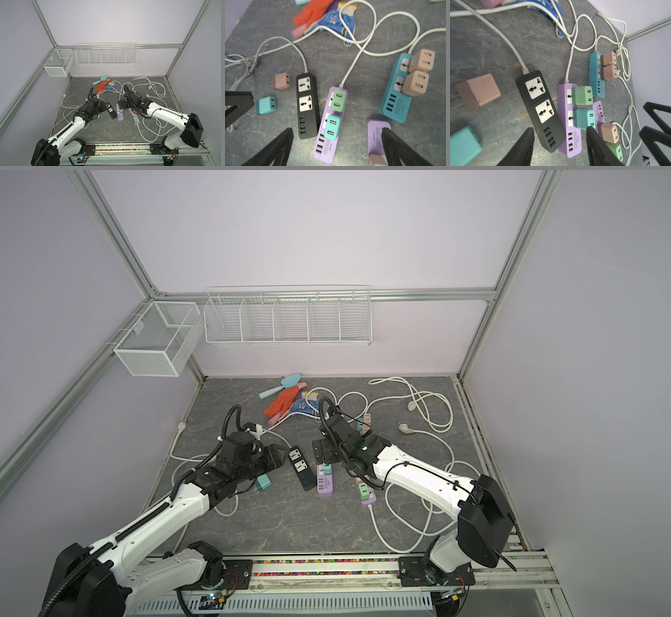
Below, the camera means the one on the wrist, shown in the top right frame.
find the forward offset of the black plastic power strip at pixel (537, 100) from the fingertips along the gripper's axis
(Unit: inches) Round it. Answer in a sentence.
Along where the gripper points, the separation between its tips and the black plastic power strip at pixel (537, 100) is 4in.
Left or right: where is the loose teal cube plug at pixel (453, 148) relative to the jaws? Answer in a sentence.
Relative to the gripper, the loose teal cube plug at pixel (453, 148) is on the left.
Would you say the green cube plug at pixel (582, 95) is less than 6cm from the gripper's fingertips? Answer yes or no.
no
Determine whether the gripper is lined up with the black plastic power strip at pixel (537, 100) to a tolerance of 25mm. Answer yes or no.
no
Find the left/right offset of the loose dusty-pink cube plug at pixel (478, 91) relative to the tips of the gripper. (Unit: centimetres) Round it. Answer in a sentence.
The side offset from the fingertips to the loose dusty-pink cube plug at pixel (478, 91) works out to 12cm left.
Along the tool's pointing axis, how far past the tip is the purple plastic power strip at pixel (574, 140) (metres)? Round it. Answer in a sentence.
The forward distance from the fingertips along the approach axis to the purple plastic power strip at pixel (574, 140) is 0.08m.
